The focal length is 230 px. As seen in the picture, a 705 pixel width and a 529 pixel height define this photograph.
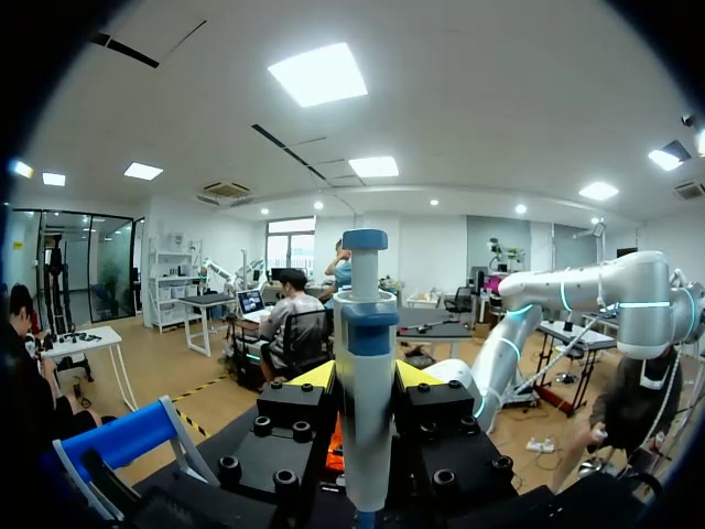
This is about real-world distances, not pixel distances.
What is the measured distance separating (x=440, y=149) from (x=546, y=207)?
294.3 centimetres

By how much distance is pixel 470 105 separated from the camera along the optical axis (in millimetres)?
1433

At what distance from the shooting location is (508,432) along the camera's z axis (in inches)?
50.80

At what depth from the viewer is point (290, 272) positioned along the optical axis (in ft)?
5.862

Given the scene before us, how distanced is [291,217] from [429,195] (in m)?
3.457

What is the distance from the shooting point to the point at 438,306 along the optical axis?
3.848 metres

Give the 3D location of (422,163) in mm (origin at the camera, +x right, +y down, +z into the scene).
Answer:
(779, -1483, 2781)

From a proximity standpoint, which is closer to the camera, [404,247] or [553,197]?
[553,197]

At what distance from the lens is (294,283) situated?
178.5cm

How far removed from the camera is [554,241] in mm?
4381

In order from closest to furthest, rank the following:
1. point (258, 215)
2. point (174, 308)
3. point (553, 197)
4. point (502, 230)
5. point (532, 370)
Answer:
point (532, 370), point (553, 197), point (174, 308), point (502, 230), point (258, 215)

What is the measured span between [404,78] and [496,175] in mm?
2222

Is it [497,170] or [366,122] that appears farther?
[497,170]

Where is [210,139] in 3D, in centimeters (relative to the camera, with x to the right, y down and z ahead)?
(-167.3, -149.4, 183.1)

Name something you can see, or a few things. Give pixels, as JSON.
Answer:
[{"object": "pipette", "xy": [366, 352]}]

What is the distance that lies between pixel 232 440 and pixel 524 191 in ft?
14.634

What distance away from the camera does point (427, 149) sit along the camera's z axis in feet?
7.818

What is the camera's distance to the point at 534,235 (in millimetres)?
4584
